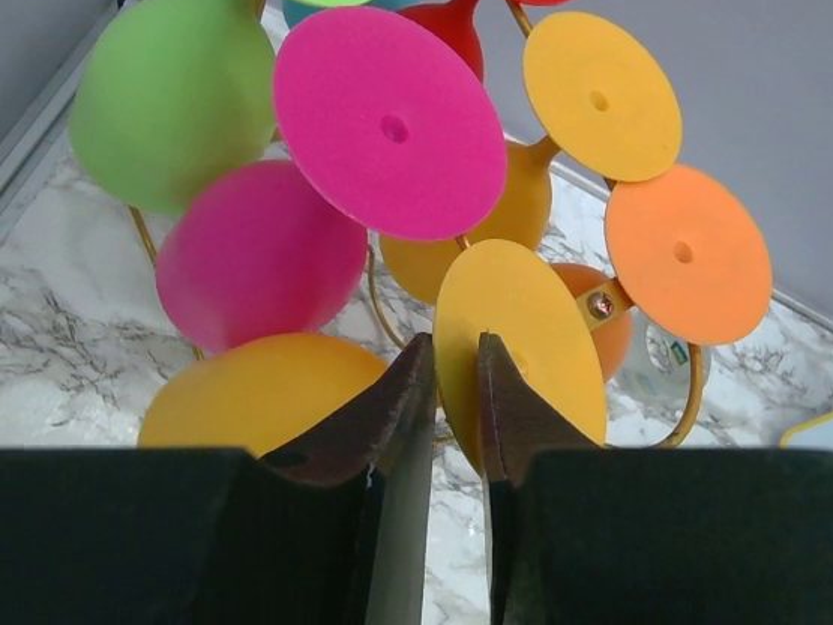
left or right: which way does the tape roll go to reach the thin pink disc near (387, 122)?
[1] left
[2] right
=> 1
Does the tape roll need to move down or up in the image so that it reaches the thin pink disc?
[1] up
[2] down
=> 1
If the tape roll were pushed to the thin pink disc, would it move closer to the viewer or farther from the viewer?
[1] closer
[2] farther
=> 1
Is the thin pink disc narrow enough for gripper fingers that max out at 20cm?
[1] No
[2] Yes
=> 2
